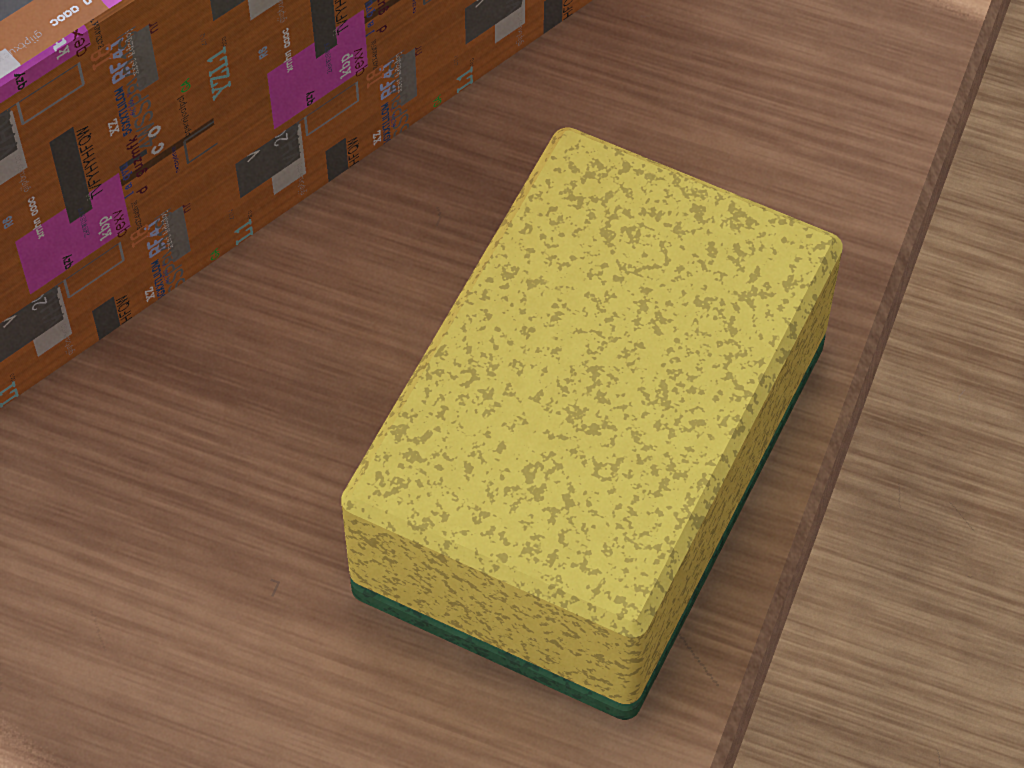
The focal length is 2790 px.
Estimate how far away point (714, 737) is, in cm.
48.7
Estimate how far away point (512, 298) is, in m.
0.486
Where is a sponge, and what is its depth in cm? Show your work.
Pixel: (590, 420)
Opposite edges: (467, 649), (704, 182)
Span in pixels = √((704 - 467)² + (649 - 182)²) = 524 px
Real span ≈ 9.3 cm
Distance from the camera = focal length · real span / span in pixels = 2790 · 9.3 / 524 = 49.5 cm
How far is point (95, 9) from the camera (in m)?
0.454
